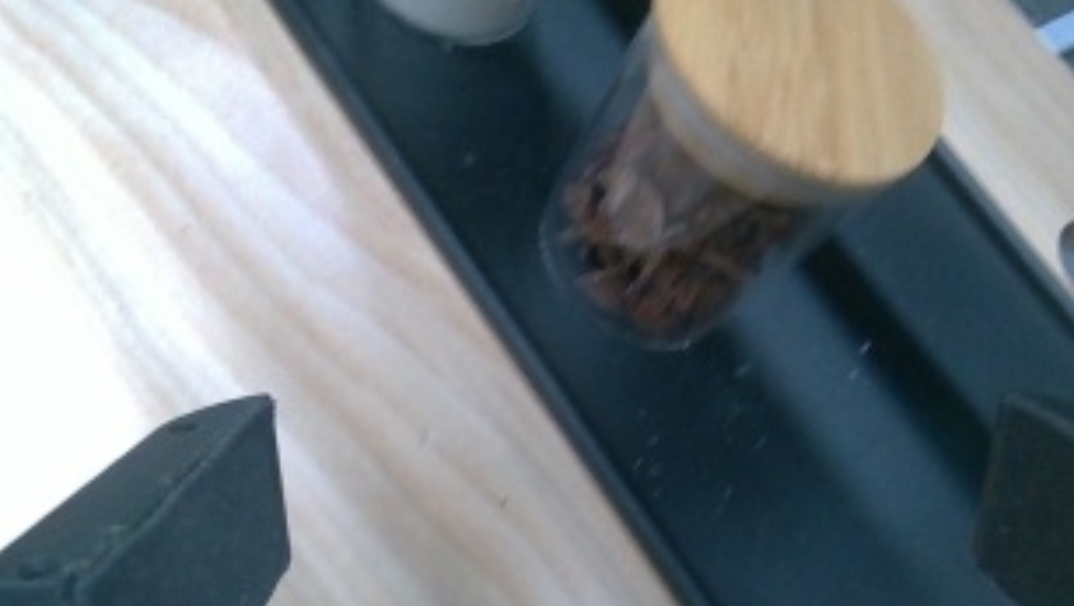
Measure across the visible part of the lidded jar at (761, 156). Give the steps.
True size ≈ 5.7 cm
Edge pixels: (615, 86), (854, 202)
Apparent size = √((854 − 615)² + (202 − 86)²) = 266 px
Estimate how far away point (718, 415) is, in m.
0.22
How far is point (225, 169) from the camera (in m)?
0.21
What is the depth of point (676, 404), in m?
0.21
